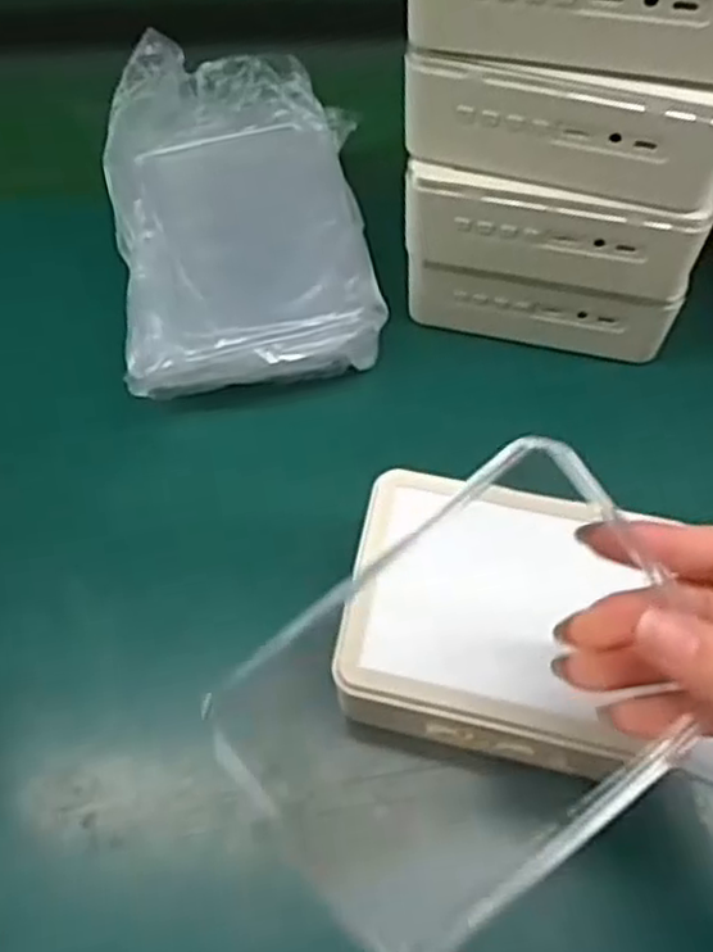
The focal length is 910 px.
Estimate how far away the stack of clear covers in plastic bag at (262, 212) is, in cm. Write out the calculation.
Opposite edges: (153, 30), (153, 398)
Physical size ~ 20.4 cm
Apparent size = 398 - 30 = 368 px
Distance from the camera = focal length * physical size / apparent size = 910 * 20.4 / 368 = 50.4 cm
